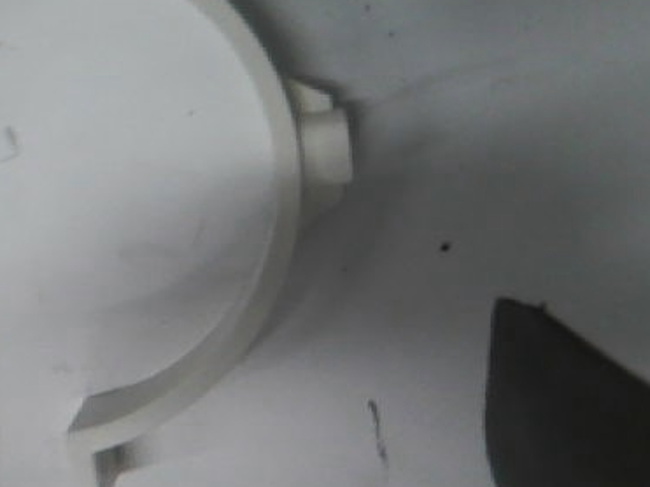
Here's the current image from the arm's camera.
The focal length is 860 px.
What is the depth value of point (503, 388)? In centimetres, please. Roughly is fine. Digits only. 12
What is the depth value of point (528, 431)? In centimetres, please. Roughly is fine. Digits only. 11
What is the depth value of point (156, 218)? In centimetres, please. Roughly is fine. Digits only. 21
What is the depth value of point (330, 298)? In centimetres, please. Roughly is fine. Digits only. 22
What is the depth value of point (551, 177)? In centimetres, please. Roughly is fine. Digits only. 22
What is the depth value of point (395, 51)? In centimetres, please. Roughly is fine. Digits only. 21
